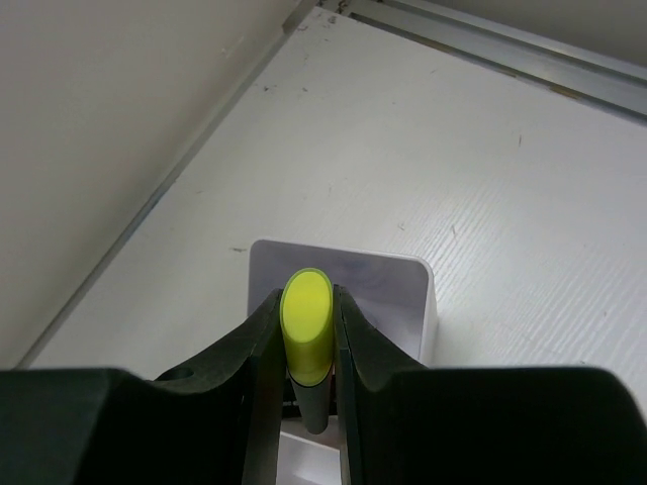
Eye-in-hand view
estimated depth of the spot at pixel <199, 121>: 44cm
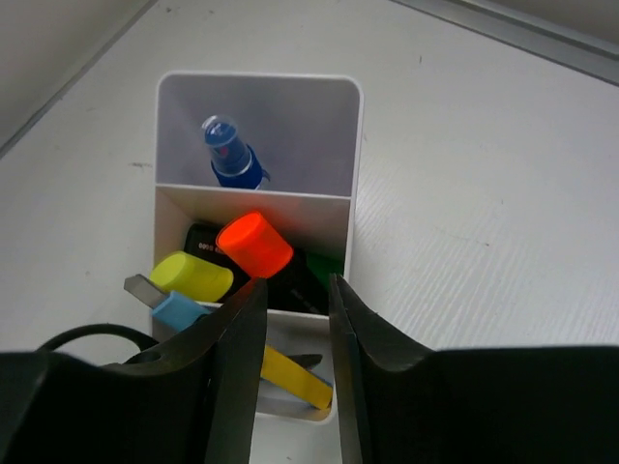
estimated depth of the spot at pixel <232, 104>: 18cm
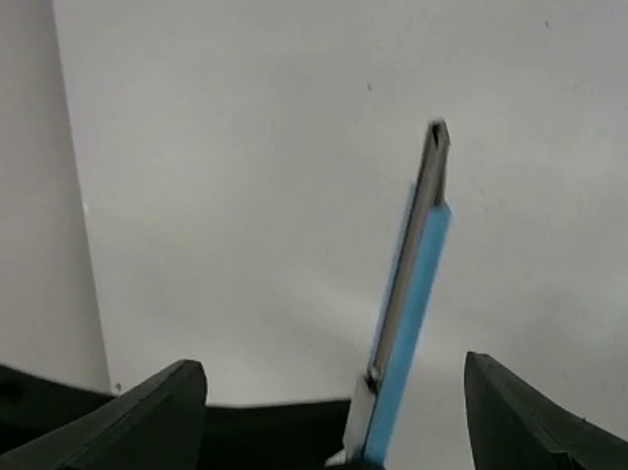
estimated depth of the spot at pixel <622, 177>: 21cm
